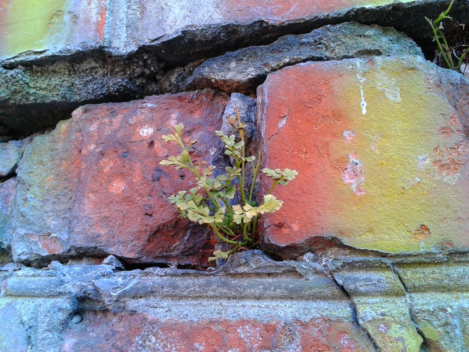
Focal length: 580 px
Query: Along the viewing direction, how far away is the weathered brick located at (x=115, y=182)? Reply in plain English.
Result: About 264 millimeters from the camera.
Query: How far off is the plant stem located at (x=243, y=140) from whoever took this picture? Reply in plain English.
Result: The depth is 235 millimeters.
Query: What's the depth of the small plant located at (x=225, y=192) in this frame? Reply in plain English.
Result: Its depth is about 229 millimeters.
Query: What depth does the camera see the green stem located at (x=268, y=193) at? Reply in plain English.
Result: Somewhere near 224 millimeters.
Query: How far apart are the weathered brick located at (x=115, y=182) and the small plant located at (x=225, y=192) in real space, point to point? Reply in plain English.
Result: Just about 62 millimeters.
